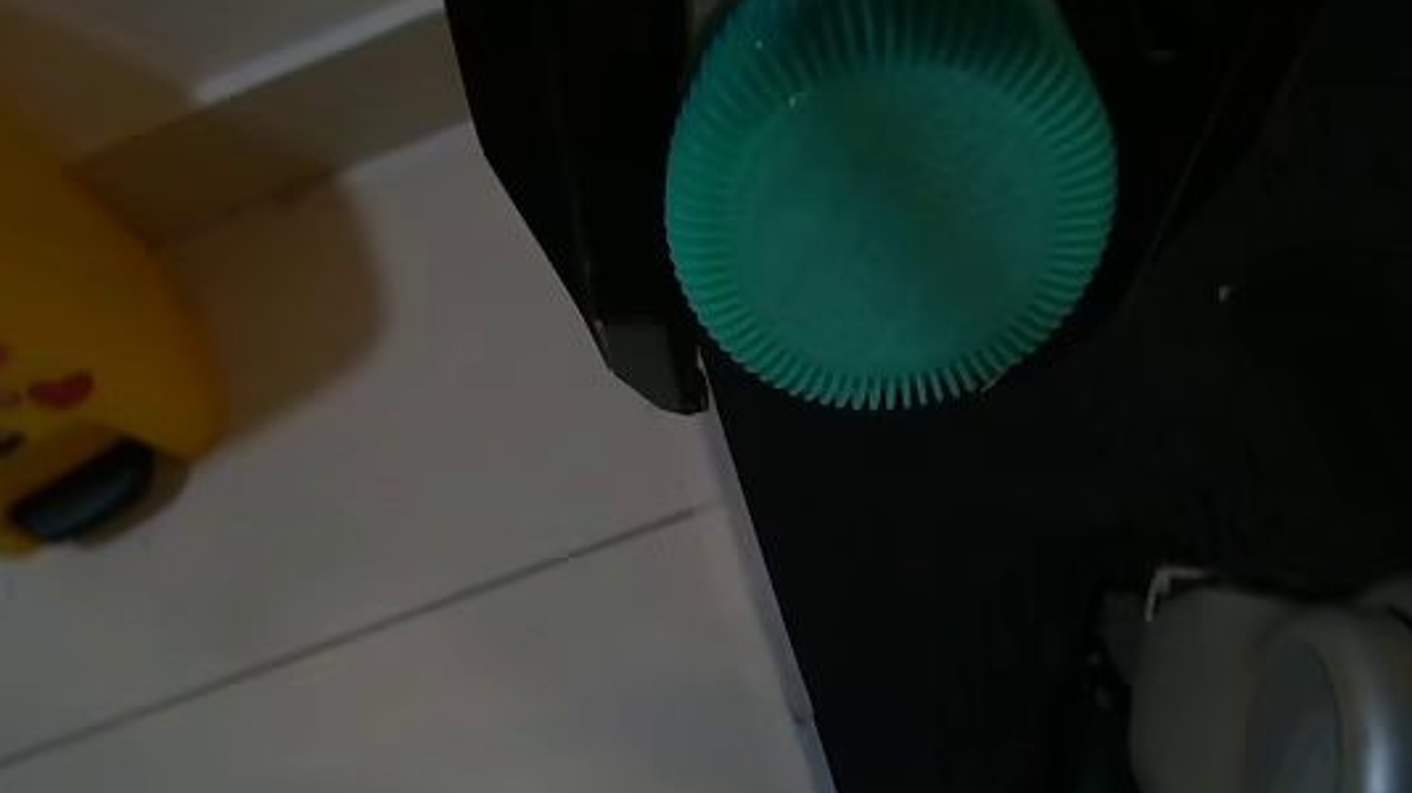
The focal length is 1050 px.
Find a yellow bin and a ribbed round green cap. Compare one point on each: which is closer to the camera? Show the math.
Yellow bin: at (54, 368), depth ~ 49.4 cm
Ribbed round green cap: at (892, 159), depth ~ 6.6 cm
Comparison: 6.6 < 49.4
Closer to the camera: ribbed round green cap
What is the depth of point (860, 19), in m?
0.06
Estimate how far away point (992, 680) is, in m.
0.47
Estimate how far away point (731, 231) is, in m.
0.07
